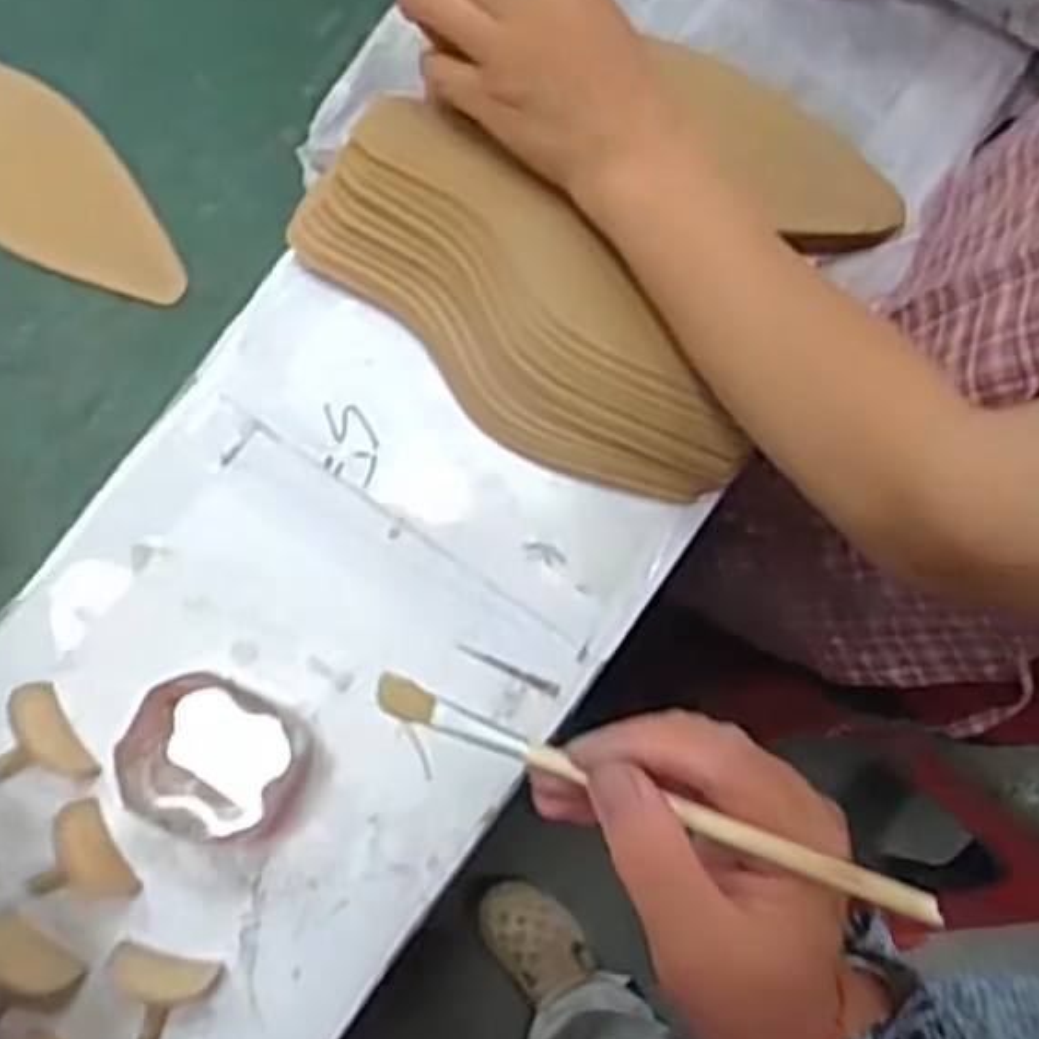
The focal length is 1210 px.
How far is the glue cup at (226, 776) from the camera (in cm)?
53.3
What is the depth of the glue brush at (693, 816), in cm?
33.4
